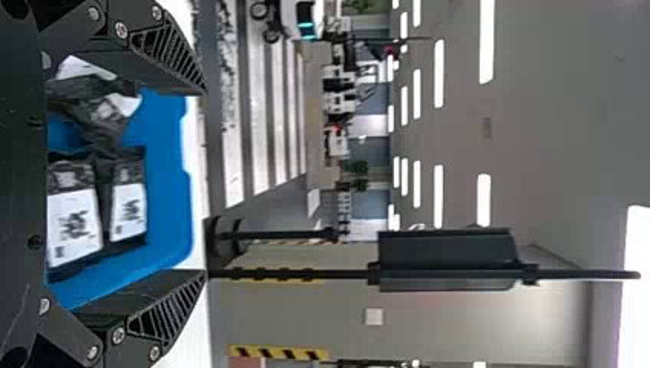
farther-by the spot at (380, 98) vs the spot at (517, 331): 7.76 meters
relative depth the spot at (264, 63) wrt the spot at (587, 121): 1.43 meters
distance to the spot at (287, 45) minus distance to the spot at (261, 178): 1.38 meters
the spot at (147, 235) depth value: 0.46 meters
the spot at (517, 331)–the spot at (147, 235) distance: 2.80 meters
the spot at (287, 45) to the spot at (587, 121) straight line: 4.00 meters
